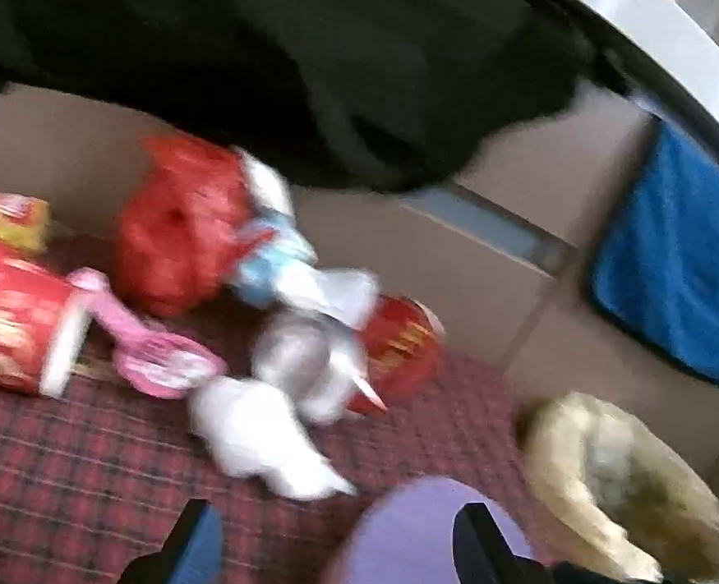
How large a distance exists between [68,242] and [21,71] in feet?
0.430

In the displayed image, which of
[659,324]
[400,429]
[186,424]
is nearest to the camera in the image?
[186,424]

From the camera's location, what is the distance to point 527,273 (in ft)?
1.271

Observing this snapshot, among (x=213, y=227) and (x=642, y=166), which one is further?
(x=642, y=166)

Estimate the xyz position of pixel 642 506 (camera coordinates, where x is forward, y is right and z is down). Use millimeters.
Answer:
(420, 291, 202)

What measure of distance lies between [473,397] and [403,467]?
115mm

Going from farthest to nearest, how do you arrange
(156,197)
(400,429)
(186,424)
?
(400,429), (156,197), (186,424)

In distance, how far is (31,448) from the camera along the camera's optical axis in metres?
0.167

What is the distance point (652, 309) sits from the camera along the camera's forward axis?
39.0 centimetres

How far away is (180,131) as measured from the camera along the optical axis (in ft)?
1.012

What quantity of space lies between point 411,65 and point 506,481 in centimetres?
25.8

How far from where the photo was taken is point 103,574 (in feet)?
0.452

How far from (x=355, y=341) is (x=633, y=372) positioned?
0.342 metres

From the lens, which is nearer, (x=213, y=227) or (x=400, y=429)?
(x=213, y=227)

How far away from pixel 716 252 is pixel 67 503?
0.502m

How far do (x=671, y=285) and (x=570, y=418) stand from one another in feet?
0.491

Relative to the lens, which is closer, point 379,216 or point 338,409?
point 338,409

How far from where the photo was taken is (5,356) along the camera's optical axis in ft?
0.540

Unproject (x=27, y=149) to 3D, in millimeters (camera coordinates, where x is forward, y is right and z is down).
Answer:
(298, -233, -114)

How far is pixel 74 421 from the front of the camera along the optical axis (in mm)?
190

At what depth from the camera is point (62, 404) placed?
194mm

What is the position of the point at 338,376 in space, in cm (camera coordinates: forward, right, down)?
(23.4, -1.0, 3.9)

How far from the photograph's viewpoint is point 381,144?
290mm
